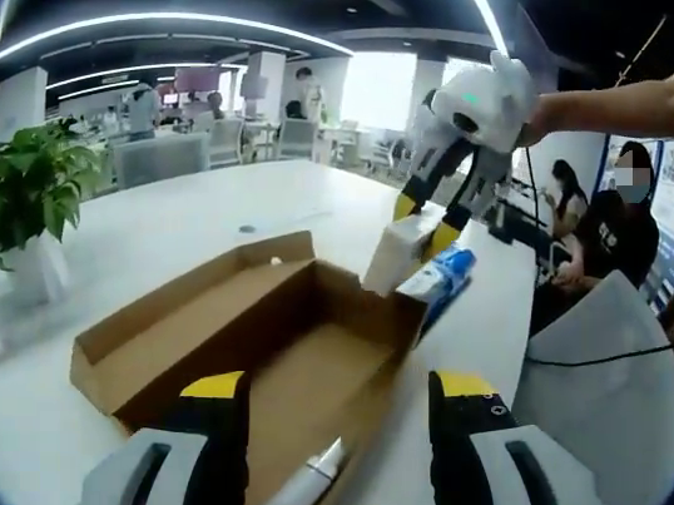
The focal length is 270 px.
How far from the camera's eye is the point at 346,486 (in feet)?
0.564

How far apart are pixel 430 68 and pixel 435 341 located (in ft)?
16.843

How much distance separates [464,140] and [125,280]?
0.529m

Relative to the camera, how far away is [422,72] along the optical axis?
388.7 centimetres

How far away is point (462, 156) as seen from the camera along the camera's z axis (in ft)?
0.762

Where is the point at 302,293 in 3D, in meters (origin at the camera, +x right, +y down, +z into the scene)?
(-0.043, 0.051, 0.328)

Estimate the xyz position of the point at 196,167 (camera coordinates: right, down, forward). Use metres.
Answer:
(-0.623, -0.384, 1.022)

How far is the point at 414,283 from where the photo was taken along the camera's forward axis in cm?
35.8

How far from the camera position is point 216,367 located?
8.58 inches

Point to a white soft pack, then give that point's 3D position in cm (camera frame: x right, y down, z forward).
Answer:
(402, 252), at (5.3, 0.0, 21.1)

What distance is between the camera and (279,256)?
1.228ft

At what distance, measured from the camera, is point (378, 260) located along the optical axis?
0.745 feet

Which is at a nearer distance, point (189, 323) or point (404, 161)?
point (189, 323)

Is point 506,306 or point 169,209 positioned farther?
point 169,209

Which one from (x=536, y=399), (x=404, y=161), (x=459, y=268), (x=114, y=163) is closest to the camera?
(x=536, y=399)

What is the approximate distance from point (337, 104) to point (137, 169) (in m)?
5.220

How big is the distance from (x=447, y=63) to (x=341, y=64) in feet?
7.678

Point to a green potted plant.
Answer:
[19, 202]

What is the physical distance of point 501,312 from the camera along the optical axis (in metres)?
0.429

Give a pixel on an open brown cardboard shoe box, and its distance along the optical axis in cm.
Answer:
[283, 346], 31.0 cm
